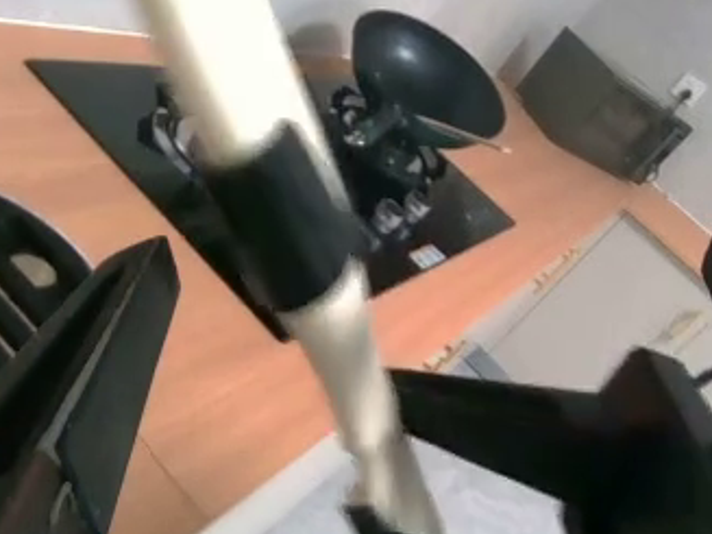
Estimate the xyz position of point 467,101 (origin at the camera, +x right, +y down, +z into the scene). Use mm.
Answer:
(187, -278, 1192)

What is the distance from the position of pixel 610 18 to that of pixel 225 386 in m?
1.75

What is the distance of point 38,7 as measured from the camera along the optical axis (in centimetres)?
81.8

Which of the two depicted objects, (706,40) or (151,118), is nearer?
(151,118)

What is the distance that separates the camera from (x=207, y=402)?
0.57m

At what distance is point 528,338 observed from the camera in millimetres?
1790

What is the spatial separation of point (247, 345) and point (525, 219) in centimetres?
82.2

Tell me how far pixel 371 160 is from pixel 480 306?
0.26 metres

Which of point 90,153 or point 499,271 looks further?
point 499,271

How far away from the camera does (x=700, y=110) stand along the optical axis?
1946 millimetres

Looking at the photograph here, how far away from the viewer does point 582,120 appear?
1.83 m

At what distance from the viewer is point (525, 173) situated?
5.092ft

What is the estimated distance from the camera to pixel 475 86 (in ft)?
3.97

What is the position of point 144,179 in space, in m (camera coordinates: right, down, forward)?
(-0.216, -0.089, 0.739)

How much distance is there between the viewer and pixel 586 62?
1789 millimetres

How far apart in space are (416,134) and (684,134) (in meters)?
1.18

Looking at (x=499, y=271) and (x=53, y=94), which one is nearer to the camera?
(x=53, y=94)
